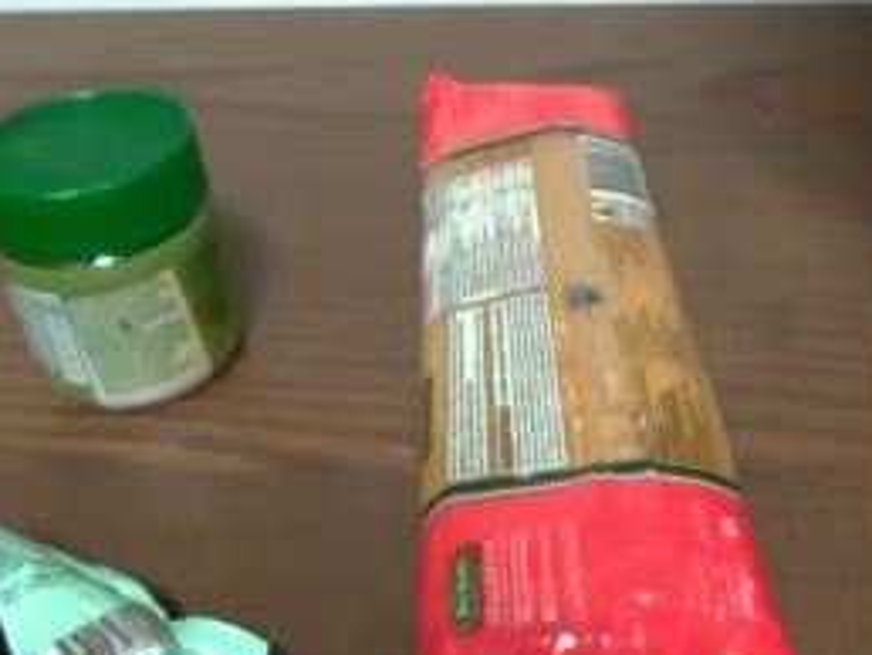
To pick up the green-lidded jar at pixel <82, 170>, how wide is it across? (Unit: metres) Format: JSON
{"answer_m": 0.061}

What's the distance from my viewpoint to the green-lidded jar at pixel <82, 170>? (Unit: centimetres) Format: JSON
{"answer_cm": 31.6}

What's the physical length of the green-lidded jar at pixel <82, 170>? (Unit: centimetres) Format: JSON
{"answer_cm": 9.9}

